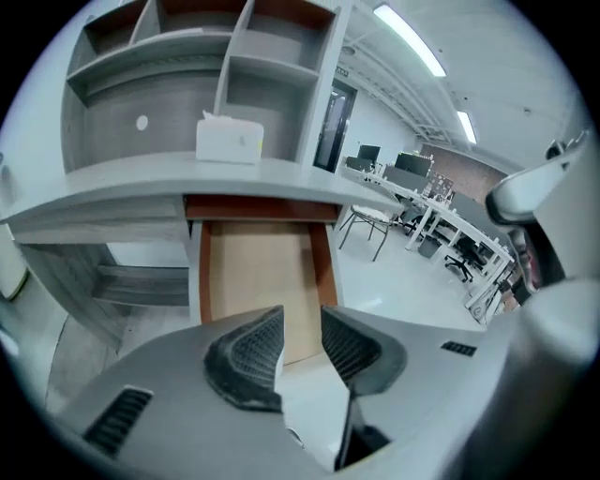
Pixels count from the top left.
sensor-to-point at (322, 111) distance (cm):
41
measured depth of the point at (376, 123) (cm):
258
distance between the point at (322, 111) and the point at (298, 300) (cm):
61
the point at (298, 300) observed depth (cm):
21
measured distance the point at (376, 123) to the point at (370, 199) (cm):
406
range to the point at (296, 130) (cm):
40
